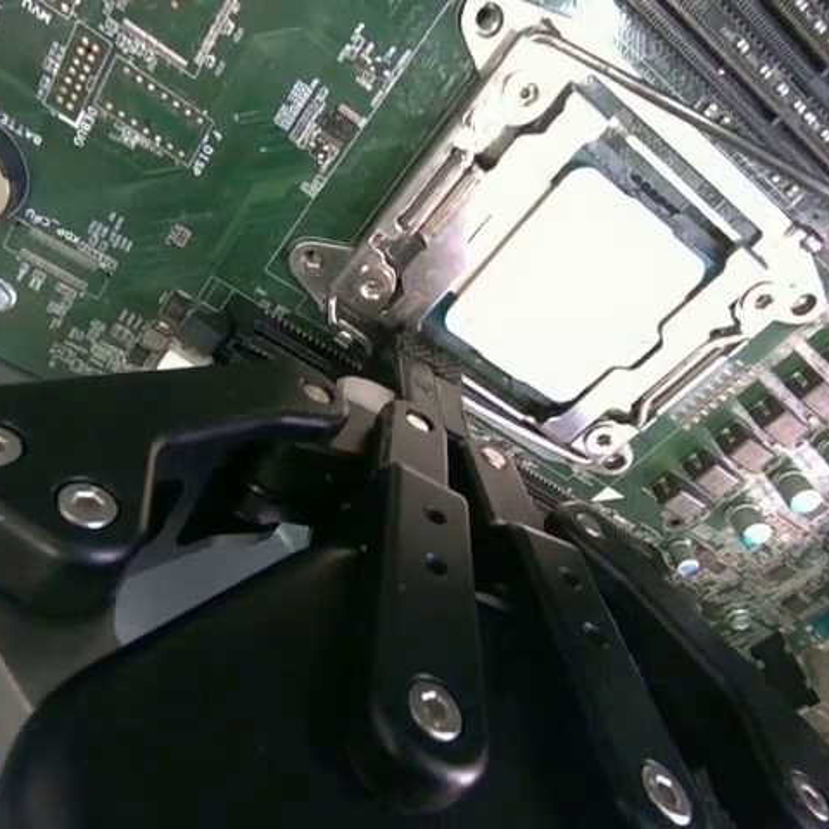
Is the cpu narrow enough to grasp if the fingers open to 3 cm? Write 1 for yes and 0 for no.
0
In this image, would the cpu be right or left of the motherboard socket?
Right
